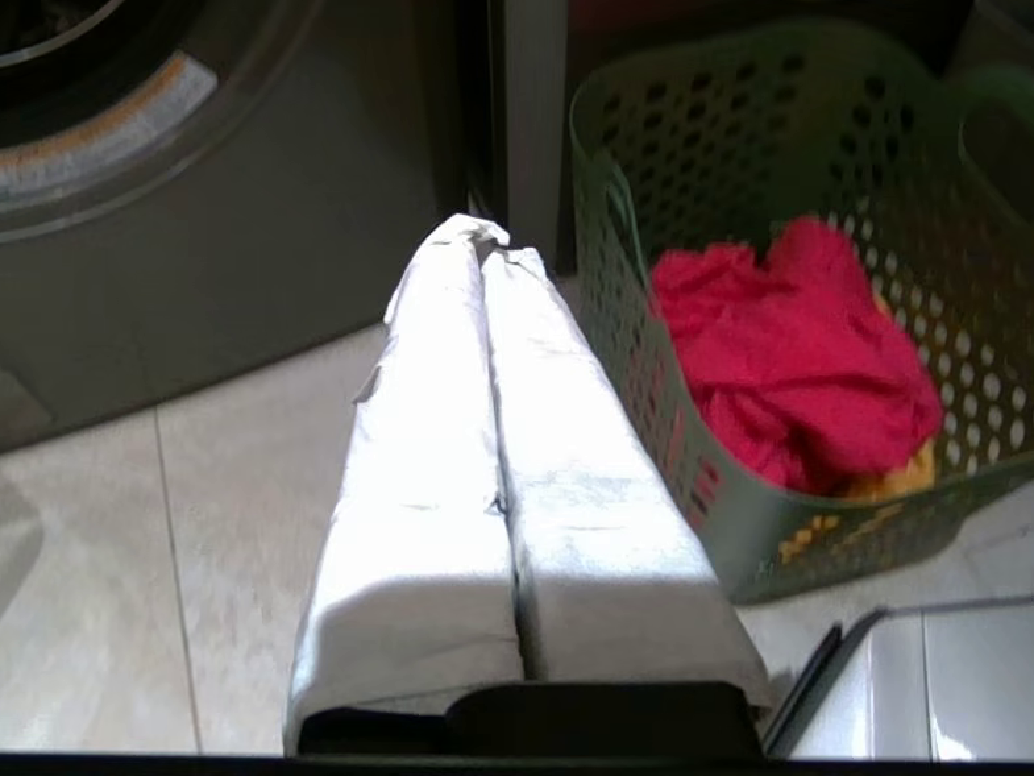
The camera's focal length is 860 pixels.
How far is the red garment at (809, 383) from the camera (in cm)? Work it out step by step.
True size: about 17.0 cm
Opposite edges: (764, 268), (847, 480)
Size in pixels = sqrt((847 - 764)^2 + (480 - 268)^2) = 228 px
Depth = focal length * true size / size in pixels = 860 * 17.0 / 228 = 64.1 cm
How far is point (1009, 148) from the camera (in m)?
0.565
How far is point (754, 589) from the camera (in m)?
0.665
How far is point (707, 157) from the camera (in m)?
0.767
